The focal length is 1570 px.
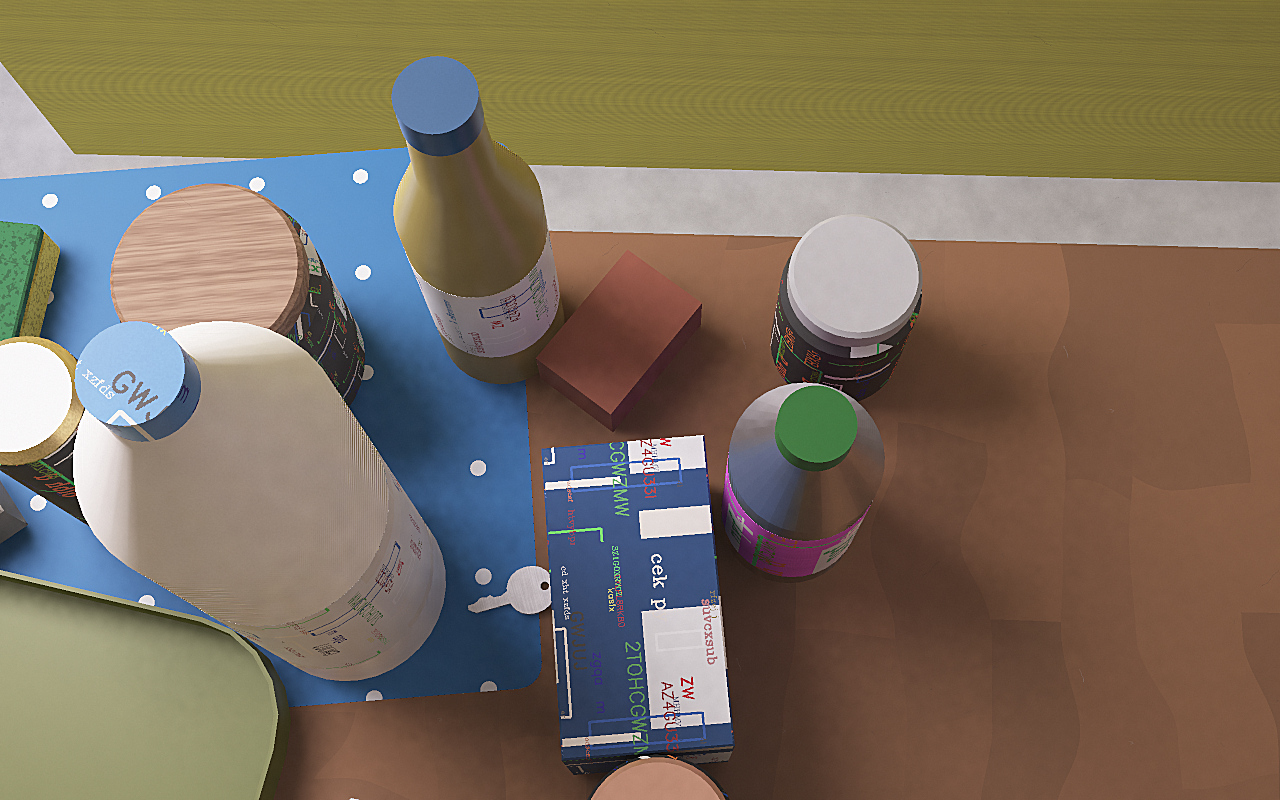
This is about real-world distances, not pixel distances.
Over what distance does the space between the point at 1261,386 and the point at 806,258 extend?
9.58 inches

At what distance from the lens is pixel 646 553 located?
64.4 cm

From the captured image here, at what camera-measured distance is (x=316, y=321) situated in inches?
25.89

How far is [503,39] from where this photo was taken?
1.285 metres

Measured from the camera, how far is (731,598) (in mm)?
720

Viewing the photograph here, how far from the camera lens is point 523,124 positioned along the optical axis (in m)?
1.428

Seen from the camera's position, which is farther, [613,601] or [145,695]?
[145,695]

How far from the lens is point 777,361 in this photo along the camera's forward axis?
739 mm

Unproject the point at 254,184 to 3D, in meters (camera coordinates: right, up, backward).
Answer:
(-0.193, 0.108, -0.786)

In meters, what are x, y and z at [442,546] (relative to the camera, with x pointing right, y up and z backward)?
(-0.092, -0.068, -0.730)

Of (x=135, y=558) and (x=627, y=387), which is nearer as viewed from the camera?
(x=135, y=558)

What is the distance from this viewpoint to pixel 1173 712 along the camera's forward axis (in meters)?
0.701

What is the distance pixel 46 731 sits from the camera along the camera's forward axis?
704 millimetres

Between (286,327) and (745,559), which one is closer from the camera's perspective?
(286,327)

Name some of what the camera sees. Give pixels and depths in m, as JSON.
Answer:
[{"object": "bottle", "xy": [473, 227], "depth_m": 0.600}]

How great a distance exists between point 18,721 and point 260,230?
0.836 ft

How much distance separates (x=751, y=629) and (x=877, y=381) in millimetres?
127

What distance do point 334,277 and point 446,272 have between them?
0.167m
